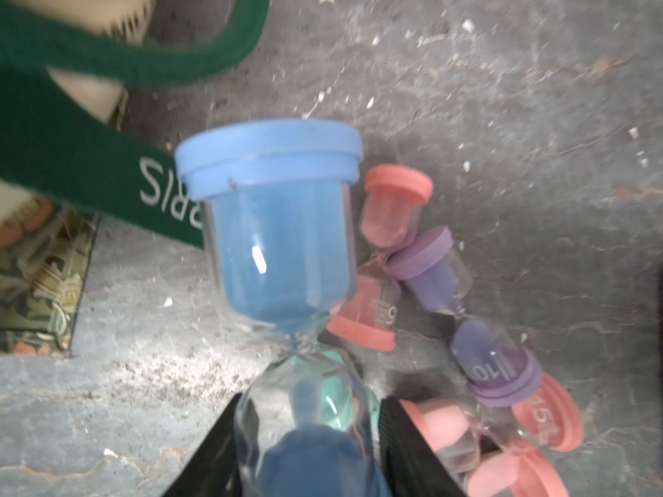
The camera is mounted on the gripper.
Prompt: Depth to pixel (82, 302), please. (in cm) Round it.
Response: 17

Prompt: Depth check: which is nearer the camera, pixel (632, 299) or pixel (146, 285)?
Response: pixel (146, 285)

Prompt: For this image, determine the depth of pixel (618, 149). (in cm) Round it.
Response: 24

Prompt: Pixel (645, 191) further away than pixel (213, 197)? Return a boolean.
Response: True

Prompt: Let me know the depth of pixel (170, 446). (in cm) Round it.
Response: 17

